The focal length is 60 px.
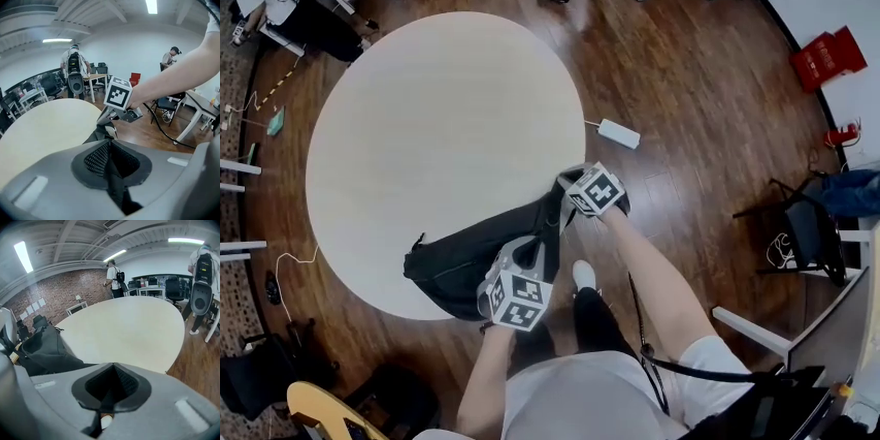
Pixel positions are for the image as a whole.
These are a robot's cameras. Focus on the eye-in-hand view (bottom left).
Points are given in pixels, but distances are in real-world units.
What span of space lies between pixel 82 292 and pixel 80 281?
587 millimetres

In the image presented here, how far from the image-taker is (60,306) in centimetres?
228.2

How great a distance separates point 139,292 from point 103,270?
325.8 cm

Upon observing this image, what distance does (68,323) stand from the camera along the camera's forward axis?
0.494 meters

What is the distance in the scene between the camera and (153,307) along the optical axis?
0.301 meters

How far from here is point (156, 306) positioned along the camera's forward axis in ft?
0.984

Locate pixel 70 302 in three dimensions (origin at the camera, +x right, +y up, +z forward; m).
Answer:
(-1.785, 1.211, 2.537)

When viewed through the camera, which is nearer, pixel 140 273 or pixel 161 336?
pixel 161 336

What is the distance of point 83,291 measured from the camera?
2833 millimetres

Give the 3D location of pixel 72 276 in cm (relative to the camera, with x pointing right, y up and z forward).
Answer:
(-171.7, 239.3, 223.3)

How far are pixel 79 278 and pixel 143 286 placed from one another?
2.873m

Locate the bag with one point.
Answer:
(46, 347)

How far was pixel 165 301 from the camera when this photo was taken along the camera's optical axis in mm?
332

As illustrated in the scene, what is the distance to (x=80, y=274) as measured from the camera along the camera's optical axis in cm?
243.0

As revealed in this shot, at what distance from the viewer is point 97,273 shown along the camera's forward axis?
298.1 centimetres

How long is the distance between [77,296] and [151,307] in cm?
300.3

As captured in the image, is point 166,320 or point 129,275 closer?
point 166,320

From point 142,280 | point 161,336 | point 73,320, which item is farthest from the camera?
point 142,280
